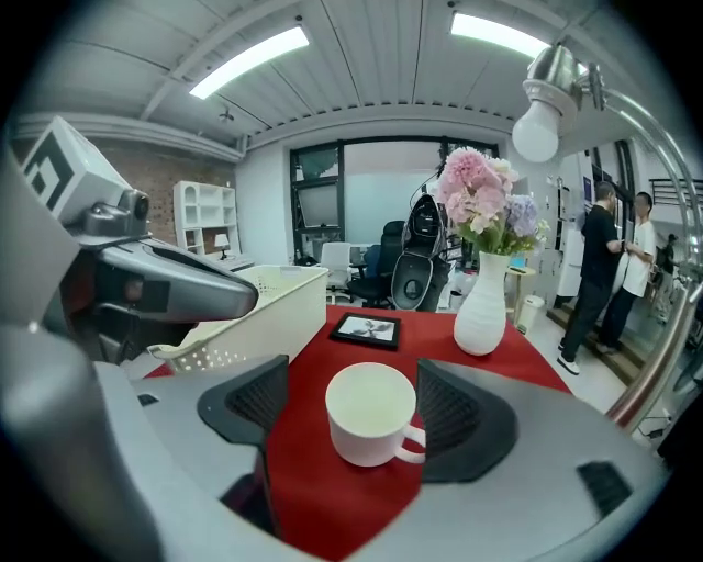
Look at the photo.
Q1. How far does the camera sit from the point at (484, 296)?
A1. Approximately 25.8 cm

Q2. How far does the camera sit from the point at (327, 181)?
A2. Approximately 251.7 cm

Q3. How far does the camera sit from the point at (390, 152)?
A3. Approximately 223.9 cm

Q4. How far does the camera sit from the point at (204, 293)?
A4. Approximately 8.3 cm

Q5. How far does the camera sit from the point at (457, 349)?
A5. Approximately 29.8 cm

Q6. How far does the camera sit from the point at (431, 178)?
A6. Approximately 221.0 cm

